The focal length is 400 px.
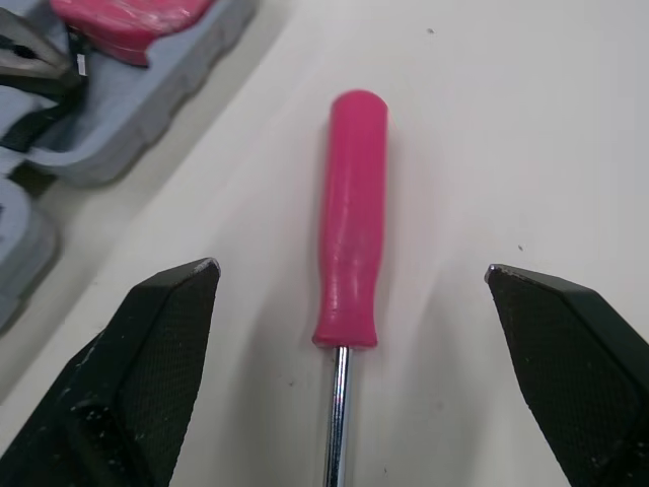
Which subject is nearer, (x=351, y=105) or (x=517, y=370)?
(x=517, y=370)

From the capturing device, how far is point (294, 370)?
116 mm

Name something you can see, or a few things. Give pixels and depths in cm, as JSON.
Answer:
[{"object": "pink-handled screwdriver", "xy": [350, 232], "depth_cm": 11.6}]

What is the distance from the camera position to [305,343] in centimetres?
12.0

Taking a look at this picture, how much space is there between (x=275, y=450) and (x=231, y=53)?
0.472 feet

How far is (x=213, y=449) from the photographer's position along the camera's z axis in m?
0.107

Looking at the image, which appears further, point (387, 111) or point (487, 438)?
point (387, 111)

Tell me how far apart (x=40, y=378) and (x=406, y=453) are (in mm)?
104

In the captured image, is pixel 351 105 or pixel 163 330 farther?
pixel 351 105

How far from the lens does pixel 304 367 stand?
117mm

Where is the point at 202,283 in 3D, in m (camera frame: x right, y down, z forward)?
(-0.028, 0.009, 0.090)

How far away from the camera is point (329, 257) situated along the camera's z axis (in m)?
0.115

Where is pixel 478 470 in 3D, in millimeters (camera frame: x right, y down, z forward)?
(42, 61, 108)

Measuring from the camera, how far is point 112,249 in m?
0.125

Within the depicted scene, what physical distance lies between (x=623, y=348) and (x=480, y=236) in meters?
0.075

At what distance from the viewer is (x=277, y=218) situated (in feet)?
0.440

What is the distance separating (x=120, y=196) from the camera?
132 millimetres

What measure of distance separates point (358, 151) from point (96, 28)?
0.101m
